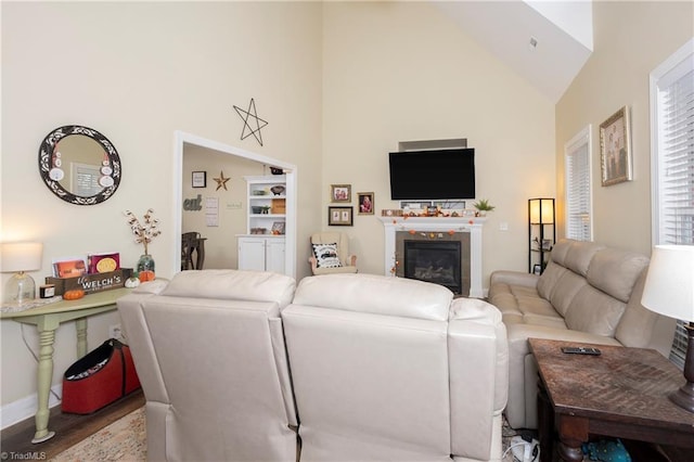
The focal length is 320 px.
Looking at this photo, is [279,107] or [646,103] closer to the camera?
[646,103]

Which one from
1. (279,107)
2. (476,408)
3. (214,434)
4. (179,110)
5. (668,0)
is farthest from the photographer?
(279,107)

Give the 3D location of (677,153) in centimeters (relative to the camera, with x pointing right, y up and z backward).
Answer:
(208, 49, -205)

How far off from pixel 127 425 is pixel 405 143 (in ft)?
17.0

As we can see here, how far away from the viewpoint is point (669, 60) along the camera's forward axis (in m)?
2.00

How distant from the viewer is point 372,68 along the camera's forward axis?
5.76 metres

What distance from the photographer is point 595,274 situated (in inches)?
90.0

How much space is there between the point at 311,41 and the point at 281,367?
5742 mm

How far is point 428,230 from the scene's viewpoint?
5398mm

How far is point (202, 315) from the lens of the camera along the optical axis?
1.31 metres

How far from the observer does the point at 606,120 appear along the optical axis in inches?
115

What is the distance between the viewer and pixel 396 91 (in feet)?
18.6

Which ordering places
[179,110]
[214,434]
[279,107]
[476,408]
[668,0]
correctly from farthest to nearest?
[279,107] > [179,110] > [668,0] > [214,434] > [476,408]

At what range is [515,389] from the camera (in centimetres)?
183

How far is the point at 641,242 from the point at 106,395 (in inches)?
155

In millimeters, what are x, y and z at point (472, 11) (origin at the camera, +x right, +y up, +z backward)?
(1787, 3132, -4625)

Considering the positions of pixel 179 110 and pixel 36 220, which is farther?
pixel 179 110

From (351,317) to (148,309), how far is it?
2.92 ft

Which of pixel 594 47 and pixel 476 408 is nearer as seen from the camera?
pixel 476 408

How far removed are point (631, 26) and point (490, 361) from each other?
2962 millimetres

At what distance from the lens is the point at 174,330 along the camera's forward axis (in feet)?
4.50

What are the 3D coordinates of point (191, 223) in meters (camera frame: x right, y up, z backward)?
(-3.01, 0.14, -6.27)

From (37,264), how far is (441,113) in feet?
17.6
